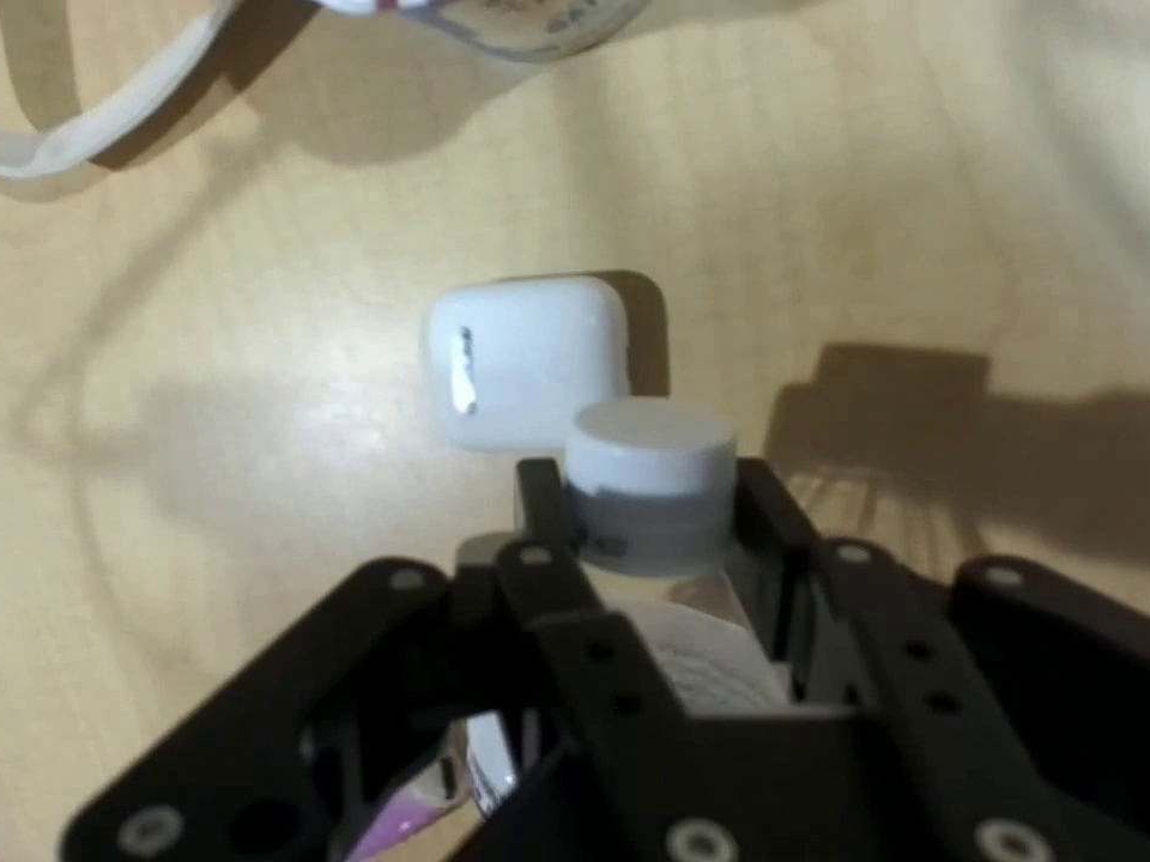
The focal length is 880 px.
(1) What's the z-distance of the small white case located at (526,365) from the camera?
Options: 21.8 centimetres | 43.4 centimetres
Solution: 21.8 centimetres
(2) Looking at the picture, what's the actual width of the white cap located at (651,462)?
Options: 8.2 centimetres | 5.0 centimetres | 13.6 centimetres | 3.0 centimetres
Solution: 3.0 centimetres
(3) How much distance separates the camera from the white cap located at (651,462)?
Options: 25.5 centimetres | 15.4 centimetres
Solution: 15.4 centimetres
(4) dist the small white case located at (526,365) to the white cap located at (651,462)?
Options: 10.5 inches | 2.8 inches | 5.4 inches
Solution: 2.8 inches
